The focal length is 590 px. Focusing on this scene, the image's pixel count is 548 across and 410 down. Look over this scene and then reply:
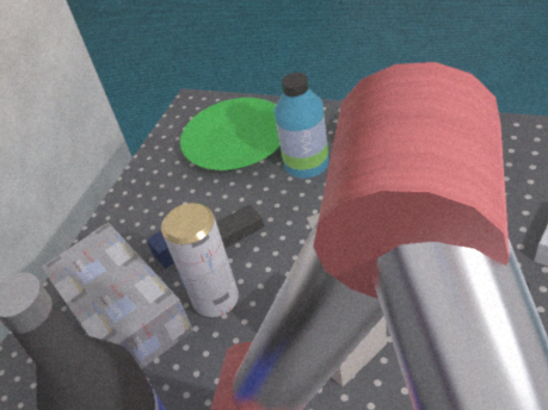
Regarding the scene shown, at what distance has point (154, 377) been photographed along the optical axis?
1.979ft

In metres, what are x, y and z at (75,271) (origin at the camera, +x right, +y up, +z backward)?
(-0.221, -0.075, -0.638)

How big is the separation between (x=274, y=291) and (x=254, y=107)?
320 millimetres

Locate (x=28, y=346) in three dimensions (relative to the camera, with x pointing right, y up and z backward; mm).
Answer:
(-142, -82, -325)

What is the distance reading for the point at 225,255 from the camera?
0.602 meters

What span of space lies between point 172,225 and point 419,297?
0.379 metres

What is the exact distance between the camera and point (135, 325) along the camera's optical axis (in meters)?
0.577

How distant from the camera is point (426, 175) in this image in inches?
7.92

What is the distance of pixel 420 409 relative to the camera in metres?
0.217

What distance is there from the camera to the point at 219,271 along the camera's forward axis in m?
0.595

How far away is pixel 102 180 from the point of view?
42.65 inches

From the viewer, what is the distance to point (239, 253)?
0.703 m
